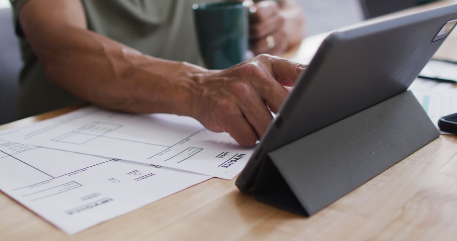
From the lens, the tablet folding stand is about 65 cm away.
From the lens, the surface at (397, 124) is about 72 cm away.
From the lens, the surface at (428, 173) is about 67 cm away.
From the lens, the surface at (447, 195) is about 63 cm away.
From the lens, the surface at (107, 75) is about 94 cm away.
The segment joining the tablet folding stand at (343, 155) and the surface at (428, 173) has a length of 9 cm.
